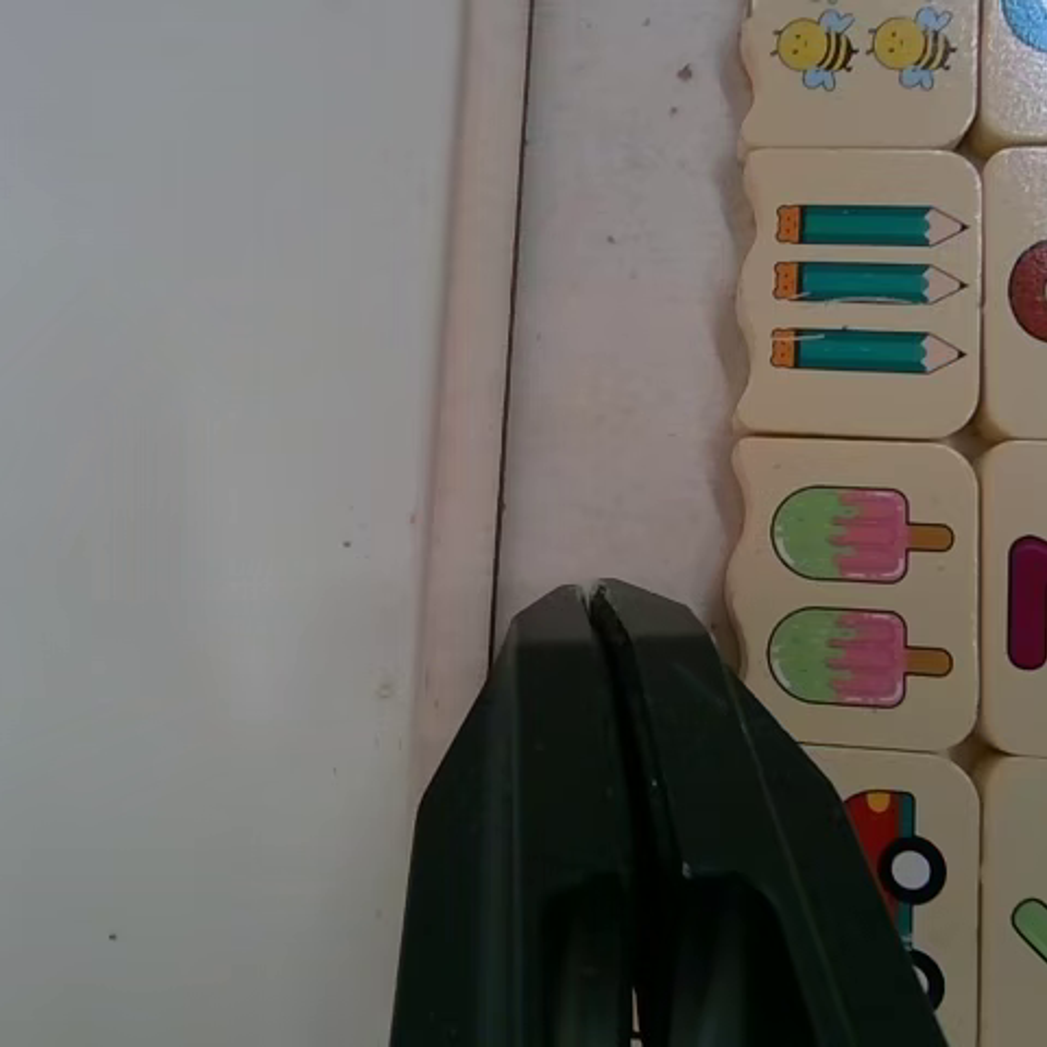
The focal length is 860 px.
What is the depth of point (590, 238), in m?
0.110
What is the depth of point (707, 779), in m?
0.065
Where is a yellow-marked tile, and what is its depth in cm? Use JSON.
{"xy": [851, 568], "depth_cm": 9.8}
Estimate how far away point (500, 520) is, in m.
0.107
